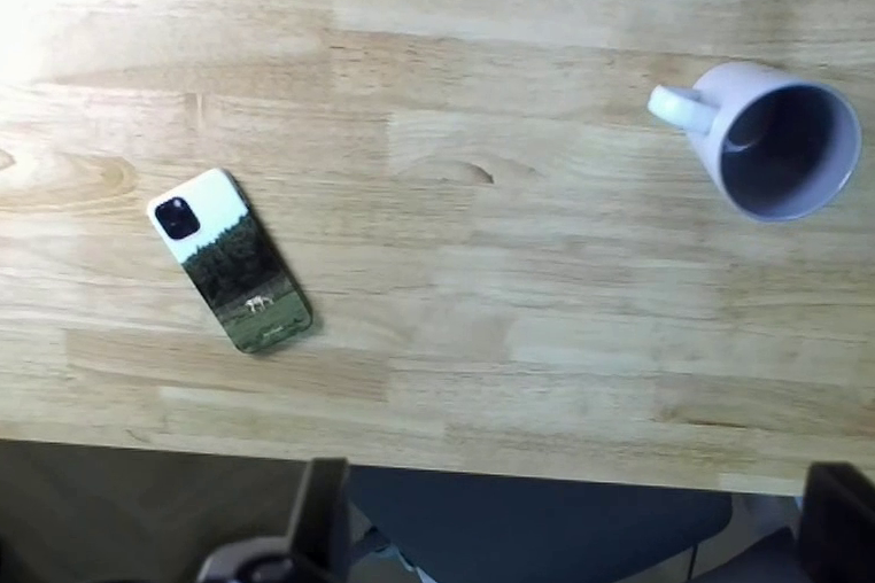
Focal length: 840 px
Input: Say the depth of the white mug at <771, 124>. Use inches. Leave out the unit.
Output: 24.0
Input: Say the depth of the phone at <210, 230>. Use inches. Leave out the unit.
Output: 26.3
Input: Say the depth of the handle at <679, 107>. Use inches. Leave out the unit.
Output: 20.5
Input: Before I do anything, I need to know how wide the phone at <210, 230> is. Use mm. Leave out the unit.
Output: 73
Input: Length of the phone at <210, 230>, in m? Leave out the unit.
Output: 0.149
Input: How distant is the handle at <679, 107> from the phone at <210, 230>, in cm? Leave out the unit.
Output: 36.1
